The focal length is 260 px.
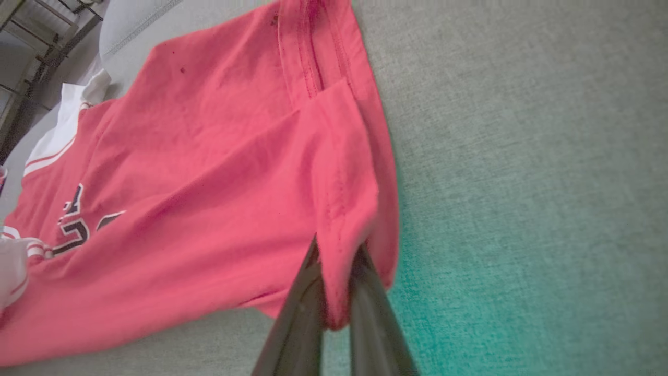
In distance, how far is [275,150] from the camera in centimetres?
13.9

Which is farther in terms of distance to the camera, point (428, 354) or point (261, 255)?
point (261, 255)

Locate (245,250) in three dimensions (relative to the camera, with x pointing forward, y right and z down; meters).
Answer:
(0.132, -0.046, 0.021)

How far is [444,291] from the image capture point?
0.359ft

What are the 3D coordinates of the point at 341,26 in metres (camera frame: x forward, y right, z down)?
(0.151, 0.004, -0.109)

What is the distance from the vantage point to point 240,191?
14.3 cm

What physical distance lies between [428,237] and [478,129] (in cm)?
5.4

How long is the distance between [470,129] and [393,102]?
0.131ft

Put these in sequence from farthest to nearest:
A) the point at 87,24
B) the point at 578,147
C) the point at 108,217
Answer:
1. the point at 87,24
2. the point at 108,217
3. the point at 578,147

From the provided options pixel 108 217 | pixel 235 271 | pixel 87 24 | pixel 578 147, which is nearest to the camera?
pixel 578 147

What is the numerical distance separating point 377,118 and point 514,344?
0.379 feet

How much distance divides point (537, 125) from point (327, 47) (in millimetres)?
117

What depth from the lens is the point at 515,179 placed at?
4.20 inches

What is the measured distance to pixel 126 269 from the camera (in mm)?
159

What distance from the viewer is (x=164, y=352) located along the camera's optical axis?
0.158m

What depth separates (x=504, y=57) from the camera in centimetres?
11.8

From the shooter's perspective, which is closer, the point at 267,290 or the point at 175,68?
the point at 267,290

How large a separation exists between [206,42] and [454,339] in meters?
0.218

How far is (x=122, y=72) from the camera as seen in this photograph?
10.57 inches

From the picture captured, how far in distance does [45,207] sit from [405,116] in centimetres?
33.5

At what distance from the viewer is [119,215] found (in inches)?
6.35

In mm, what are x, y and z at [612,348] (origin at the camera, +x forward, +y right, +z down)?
(88, 102, 51)

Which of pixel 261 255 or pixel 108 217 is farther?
pixel 108 217
